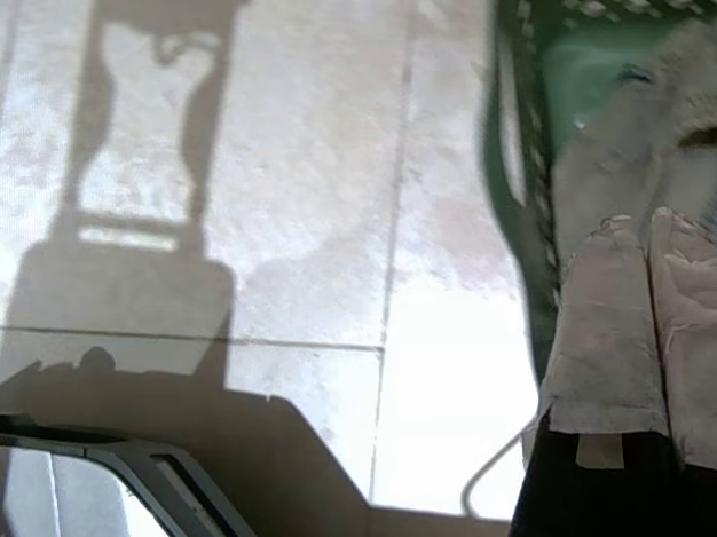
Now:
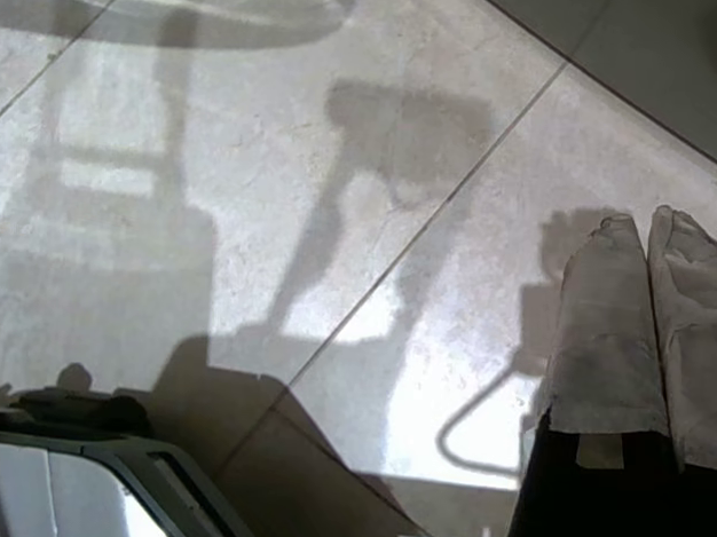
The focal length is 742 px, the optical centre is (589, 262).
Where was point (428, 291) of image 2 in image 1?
[196, 201]
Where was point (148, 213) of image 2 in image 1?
out of view
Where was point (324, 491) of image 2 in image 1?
[156, 411]
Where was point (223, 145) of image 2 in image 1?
out of view
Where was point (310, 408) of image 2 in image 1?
[119, 341]
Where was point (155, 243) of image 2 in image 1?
out of view
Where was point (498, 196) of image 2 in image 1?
[235, 96]
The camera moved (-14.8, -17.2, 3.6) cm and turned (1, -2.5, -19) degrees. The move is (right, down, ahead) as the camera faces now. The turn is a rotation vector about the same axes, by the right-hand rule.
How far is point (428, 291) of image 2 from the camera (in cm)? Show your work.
Same point in image 1: (196, 201)
Lens distortion: small
Corrected for the turn = (196, 201) rotated by (-1, 2.5, 19) degrees = (275, 99)
Parallax in y = 99 − 291 = -192 px
Pixels from centre = 99 − 262 = -163 px
Depth = (focal length × move down − pixels from centre × move ahead) ÷ parallax = (742 × (-17.2) − (-163) × 3.6) ÷ (-192) = (-12762.4 − (-586.8)) ÷ (-192) = -12175.6 ÷ (-192) = 63.4 cm
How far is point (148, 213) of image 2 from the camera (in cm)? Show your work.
Same point in image 1: out of view, so can't triangulate
Depth ≈ 61.4 cm
